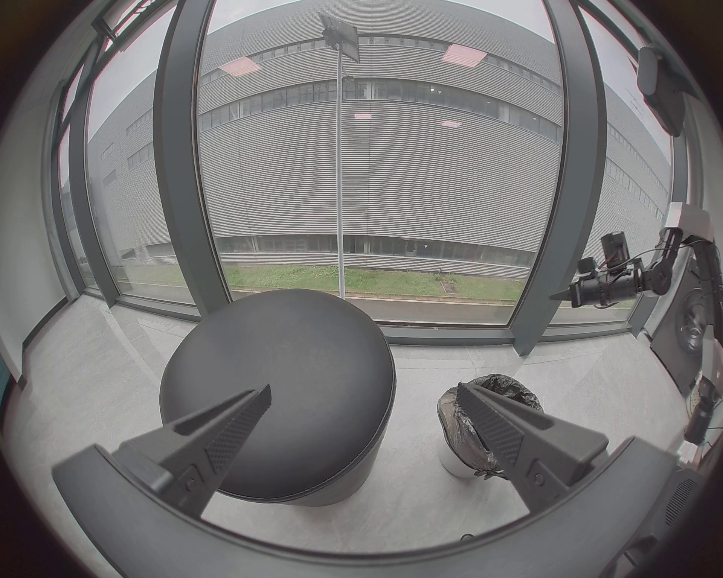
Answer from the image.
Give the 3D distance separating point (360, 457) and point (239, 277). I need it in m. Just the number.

0.885

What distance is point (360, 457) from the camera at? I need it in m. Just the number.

0.136

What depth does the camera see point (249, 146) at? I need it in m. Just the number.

0.517

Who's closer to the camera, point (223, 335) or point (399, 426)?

point (223, 335)

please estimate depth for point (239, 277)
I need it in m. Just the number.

0.794

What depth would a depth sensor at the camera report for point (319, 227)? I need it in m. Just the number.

0.668

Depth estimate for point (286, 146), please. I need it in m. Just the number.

0.525

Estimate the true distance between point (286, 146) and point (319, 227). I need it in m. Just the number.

0.298

